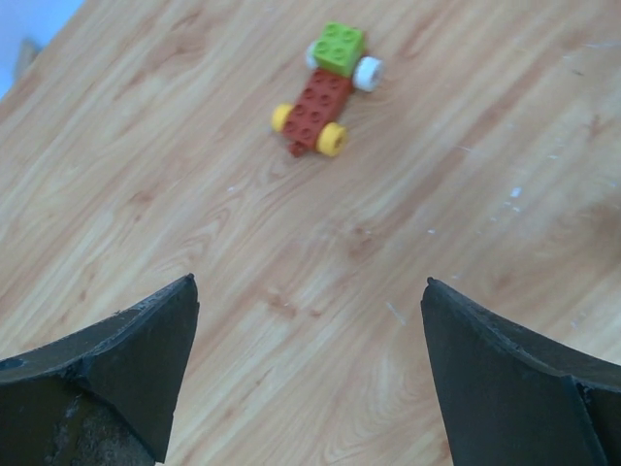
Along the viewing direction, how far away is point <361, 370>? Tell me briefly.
The camera is 0.333 metres from point <361, 370>.

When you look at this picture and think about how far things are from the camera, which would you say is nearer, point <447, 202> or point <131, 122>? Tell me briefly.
I'd say point <447, 202>.

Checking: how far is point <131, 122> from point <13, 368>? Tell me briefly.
Roughly 0.414 metres in a straight line.

